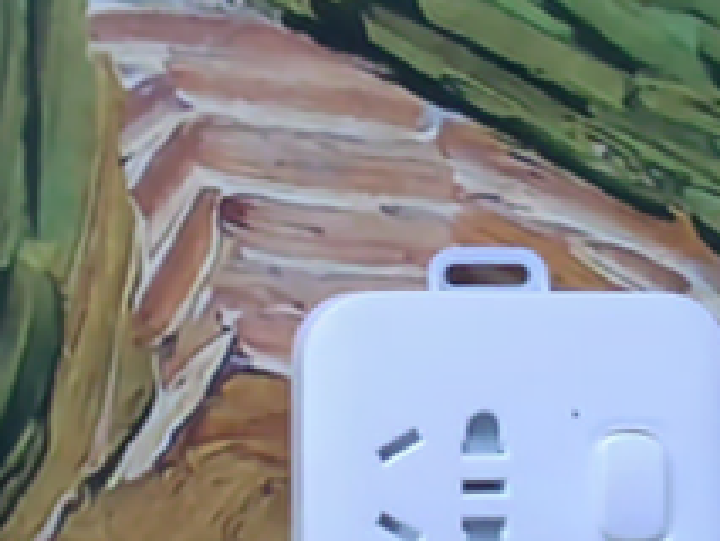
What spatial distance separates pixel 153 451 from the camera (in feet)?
0.88

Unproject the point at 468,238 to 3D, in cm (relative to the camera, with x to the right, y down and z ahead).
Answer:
(2.0, -0.6, 27.8)

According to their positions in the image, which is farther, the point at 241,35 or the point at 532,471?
the point at 241,35

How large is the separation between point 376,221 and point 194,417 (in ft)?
0.16

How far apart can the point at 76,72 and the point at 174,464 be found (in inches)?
2.80

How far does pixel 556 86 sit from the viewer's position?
0.922ft

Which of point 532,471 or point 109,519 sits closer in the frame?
point 532,471

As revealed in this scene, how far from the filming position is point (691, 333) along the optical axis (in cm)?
25.2

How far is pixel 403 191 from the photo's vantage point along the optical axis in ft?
0.91

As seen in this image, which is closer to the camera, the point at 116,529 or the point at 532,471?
the point at 532,471

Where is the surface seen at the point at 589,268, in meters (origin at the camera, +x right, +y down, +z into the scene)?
(0.042, 0.000, 0.280)

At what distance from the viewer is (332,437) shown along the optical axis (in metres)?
0.24

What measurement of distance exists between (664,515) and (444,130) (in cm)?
8.0

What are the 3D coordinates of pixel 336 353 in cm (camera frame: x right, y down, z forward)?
(-0.4, 1.3, 24.5)

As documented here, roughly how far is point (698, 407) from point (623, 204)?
47 millimetres

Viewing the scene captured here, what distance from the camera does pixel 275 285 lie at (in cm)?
27.3

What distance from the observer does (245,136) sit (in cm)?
27.4

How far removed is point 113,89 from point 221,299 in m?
0.04

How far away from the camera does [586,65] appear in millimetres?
282

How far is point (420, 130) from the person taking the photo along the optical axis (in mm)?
278
